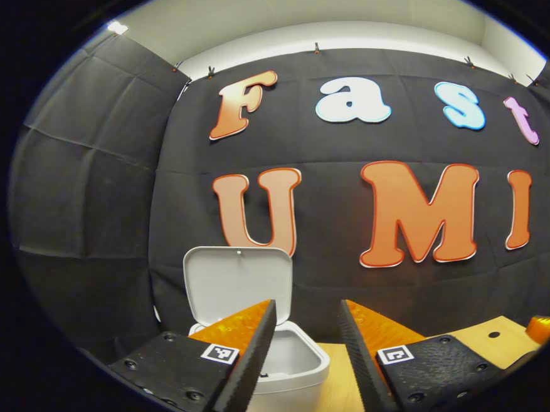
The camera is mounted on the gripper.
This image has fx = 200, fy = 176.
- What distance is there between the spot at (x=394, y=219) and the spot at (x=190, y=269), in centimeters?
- I get 54.4 centimeters.
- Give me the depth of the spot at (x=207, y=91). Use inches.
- Close to 36.4 inches.
